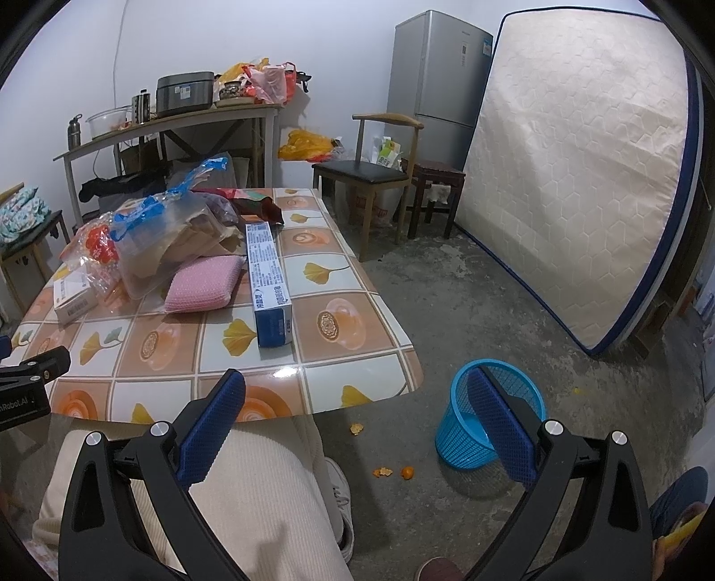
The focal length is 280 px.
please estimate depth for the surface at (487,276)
1.338 meters
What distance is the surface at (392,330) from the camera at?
0.290 meters
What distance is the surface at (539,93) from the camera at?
0.957 meters
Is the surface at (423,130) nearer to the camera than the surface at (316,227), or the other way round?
the surface at (316,227)
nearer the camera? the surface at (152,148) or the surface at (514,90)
the surface at (514,90)
